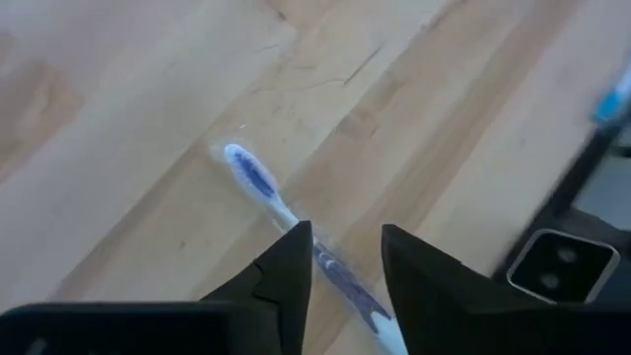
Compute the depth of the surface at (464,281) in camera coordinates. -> 6.7 cm
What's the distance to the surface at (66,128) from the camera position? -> 13.5 cm
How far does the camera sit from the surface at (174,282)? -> 15.0 cm
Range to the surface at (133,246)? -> 14.5 cm
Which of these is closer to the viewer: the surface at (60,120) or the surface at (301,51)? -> The surface at (60,120)
